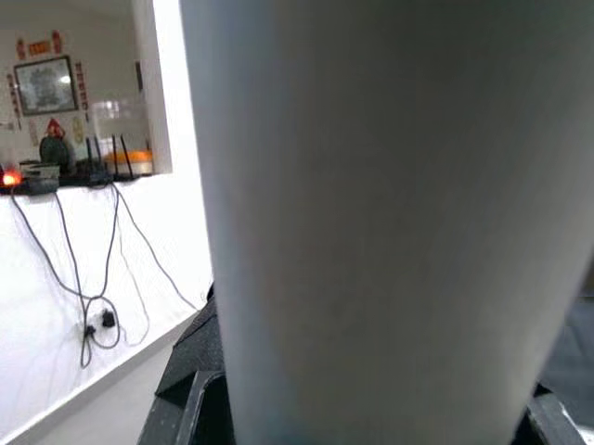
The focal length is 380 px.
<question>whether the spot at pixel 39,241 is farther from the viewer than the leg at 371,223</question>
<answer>Yes.</answer>
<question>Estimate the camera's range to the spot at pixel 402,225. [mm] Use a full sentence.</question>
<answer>Measured from the camera, the spot at pixel 402,225 is 42 millimeters away.</answer>
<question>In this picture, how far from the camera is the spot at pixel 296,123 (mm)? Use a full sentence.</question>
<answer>From the viewpoint of this photo, the spot at pixel 296,123 is 40 millimeters away.</answer>
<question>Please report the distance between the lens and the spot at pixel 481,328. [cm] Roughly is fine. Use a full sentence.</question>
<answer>The distance between the lens and the spot at pixel 481,328 is 5 centimeters.</answer>
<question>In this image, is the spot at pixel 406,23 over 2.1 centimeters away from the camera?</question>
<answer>Yes.</answer>
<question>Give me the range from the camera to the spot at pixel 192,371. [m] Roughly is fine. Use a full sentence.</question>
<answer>In camera coordinates, the spot at pixel 192,371 has a depth of 0.07 meters.</answer>
